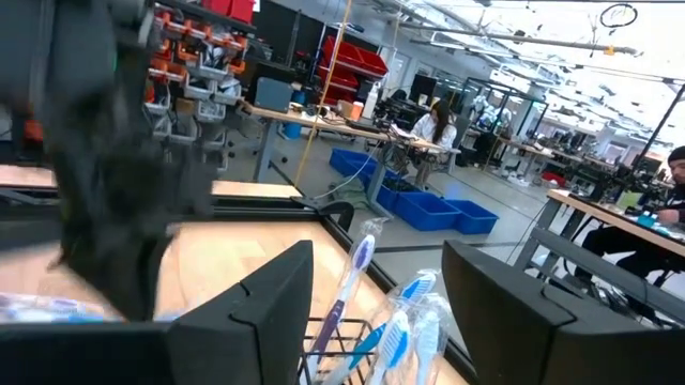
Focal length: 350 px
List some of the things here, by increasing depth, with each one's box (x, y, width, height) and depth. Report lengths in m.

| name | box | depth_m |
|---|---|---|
| blue toothbrush | [323, 273, 114, 112] | 0.269 |
| wooden desk | [0, 183, 467, 202] | 0.504 |
| wooden desk | [547, 189, 138, 68] | 2.268 |
| wooden desk | [241, 101, 203, 51] | 2.550 |
| blue plastic bin | [394, 192, 67, 39] | 3.132 |
| blue plastic bin | [445, 200, 54, 34] | 3.315 |
| blue plastic bin | [329, 149, 47, 27] | 3.700 |
| red plastic bin | [357, 48, 32, 29] | 4.872 |

